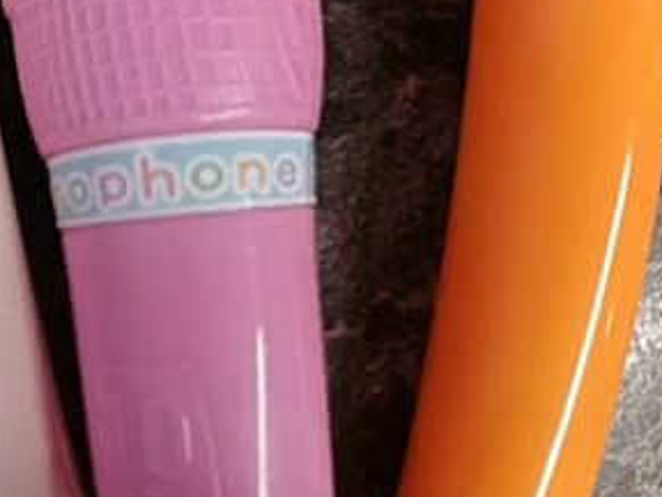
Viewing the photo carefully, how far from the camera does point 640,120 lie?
0.379 ft

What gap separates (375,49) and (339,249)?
3.6cm

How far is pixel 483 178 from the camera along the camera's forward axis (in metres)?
0.119

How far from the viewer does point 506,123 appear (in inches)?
4.57

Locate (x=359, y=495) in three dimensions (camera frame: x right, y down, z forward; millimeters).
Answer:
(6, 46, 145)

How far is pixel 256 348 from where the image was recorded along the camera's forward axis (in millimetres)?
95

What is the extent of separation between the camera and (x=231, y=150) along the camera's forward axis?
92 millimetres

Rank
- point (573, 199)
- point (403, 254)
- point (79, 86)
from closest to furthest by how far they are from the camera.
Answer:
point (79, 86) → point (573, 199) → point (403, 254)

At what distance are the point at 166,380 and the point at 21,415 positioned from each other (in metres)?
0.023

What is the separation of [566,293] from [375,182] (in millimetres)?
41

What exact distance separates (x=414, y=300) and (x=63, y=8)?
83mm

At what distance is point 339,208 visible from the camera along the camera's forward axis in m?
0.139

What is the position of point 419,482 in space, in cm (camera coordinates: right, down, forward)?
(1.5, 3.8, 12.5)

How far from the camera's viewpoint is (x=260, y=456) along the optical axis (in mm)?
95

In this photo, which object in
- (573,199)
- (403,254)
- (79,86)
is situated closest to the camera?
(79,86)

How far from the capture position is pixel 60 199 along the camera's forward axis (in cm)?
9.6

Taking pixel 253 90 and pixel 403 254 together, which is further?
pixel 403 254

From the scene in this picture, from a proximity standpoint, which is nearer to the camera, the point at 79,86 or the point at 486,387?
the point at 79,86

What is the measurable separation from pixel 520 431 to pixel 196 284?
0.057m

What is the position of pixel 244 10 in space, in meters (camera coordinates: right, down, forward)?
(-0.010, -0.028, 0.091)

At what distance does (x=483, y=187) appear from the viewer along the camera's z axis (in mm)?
119

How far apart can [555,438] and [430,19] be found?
76mm

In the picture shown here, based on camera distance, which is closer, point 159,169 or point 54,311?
point 159,169
